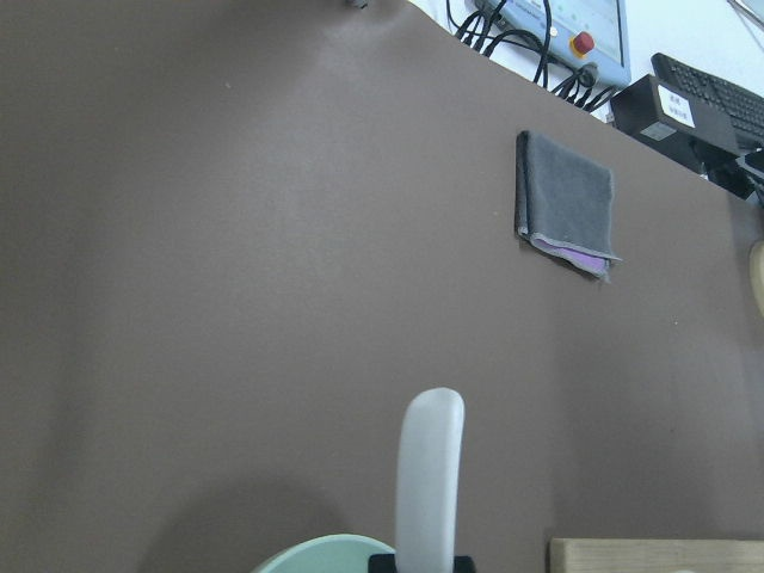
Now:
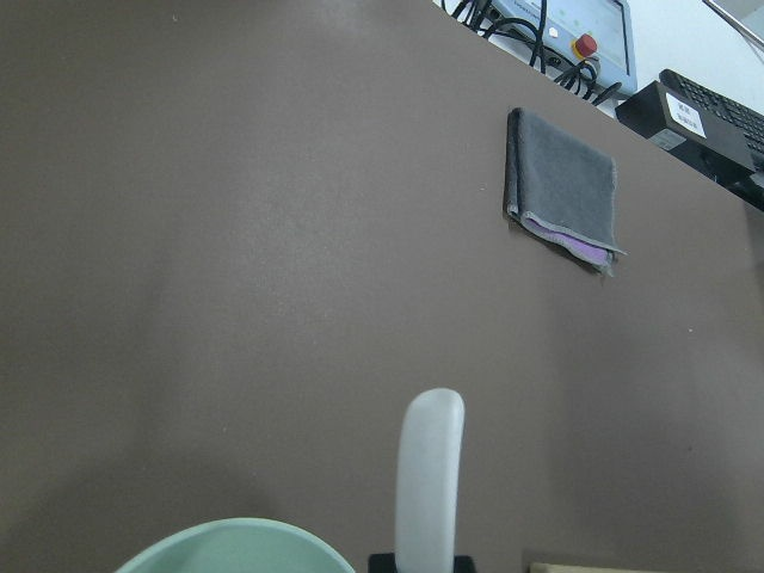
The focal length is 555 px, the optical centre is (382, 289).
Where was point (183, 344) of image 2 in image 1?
[265, 383]
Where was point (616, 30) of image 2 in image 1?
[611, 20]
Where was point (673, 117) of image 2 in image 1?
[665, 110]
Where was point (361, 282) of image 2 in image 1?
[399, 313]
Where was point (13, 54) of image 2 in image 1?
[104, 141]
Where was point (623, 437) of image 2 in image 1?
[618, 425]
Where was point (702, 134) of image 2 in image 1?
[691, 124]
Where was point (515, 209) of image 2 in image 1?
[525, 230]
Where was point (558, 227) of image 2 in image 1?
[562, 243]
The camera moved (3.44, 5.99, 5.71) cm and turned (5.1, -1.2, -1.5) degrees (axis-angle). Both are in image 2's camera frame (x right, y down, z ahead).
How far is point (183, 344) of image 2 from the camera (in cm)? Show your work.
Match in image 1: (265, 383)
Lens distortion: small
Corrected for the turn = (265, 383) rotated by (-5.1, 1.2, 1.5) degrees = (272, 431)
Parallax in x = 272 − 183 = 89 px
Pixels from centre = 272 − 382 = -110 px
Depth = (focal length × move right − pixels from centre × move ahead) / parallax = (555 × 3.44 − (-110) × 5.71) / 89 = (1909.2 − (-628.1)) / 89 = 2537.3 / 89 = 28.5 cm
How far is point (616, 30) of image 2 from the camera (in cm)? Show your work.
Match in image 1: (611, 20)
Lens distortion: small
Corrected for the turn = (611, 20) rotated by (-5.1, 1.2, 1.5) degrees = (622, 83)
Parallax in y = 83 − 30 = 53 px
Pixels from centre = 83 − 289 = -206 px
Depth = (focal length × move down − pixels from centre × move ahead) / parallax = (555 × 5.99 − (-206) × 5.71) / 53 = (3324.45 − (-1176.26)) / 53 = 4500.71 / 53 = 84.9 cm
